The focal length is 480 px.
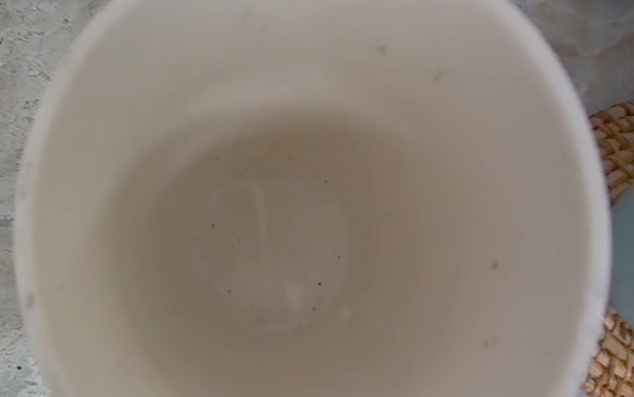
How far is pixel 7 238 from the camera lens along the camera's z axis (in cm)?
16.6

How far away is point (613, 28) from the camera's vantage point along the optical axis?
0.674 feet

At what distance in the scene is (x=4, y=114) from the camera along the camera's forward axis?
172mm

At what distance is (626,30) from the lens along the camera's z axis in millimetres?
206

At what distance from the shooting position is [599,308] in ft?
0.216
